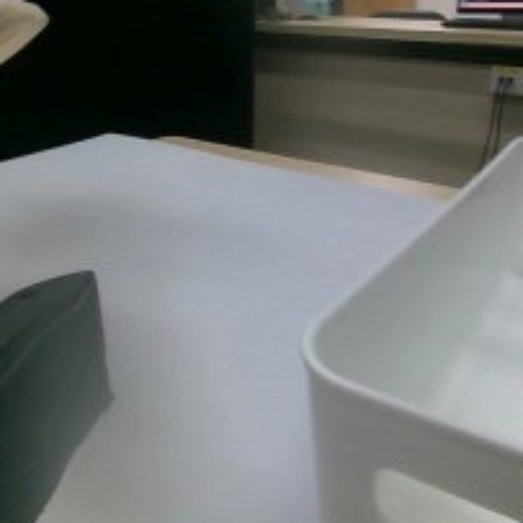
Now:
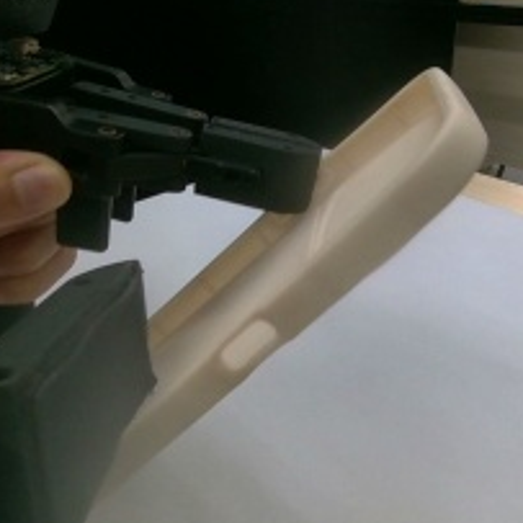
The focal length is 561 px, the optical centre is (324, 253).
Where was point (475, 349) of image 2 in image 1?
[239, 244]
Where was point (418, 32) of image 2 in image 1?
[221, 55]
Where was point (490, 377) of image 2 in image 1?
[247, 257]
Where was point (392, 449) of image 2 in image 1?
[169, 299]
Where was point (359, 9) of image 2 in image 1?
[165, 34]
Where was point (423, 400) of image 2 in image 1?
[195, 273]
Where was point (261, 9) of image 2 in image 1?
[65, 30]
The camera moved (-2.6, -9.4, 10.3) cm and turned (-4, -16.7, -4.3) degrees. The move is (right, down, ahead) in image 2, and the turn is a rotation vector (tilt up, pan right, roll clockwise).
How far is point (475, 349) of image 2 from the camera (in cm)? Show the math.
Same point in image 1: (239, 244)
Lens distortion: small
Corrected for the turn = (239, 244) rotated by (4, 16.7, 4.3) degrees = (406, 204)
Shift in y = 204 − 349 = -145 px
Pixels from centre = 204 − 253 = -49 px
Depth = (focal length × move down − pixels from centre × move ahead) ÷ shift = (561 × (-9.4) − (-49) × 10.3) ÷ (-145) = (-5273.4 − (-504.7)) ÷ (-145) = -4768.7 ÷ (-145) = 32.9 cm
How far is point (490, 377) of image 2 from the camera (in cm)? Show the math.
Same point in image 1: (247, 257)
Lens distortion: small
Corrected for the turn = (247, 257) rotated by (4, 16.7, 4.3) degrees = (413, 218)
Shift in y = 218 − 377 = -159 px
Pixels from centre = 218 − 253 = -35 px
Depth = (focal length × move down − pixels from centre × move ahead) ÷ shift = (561 × (-9.4) − (-35) × 10.3) ÷ (-159) = (-5273.4 − (-360.5)) ÷ (-159) = -4912.9 ÷ (-159) = 30.9 cm
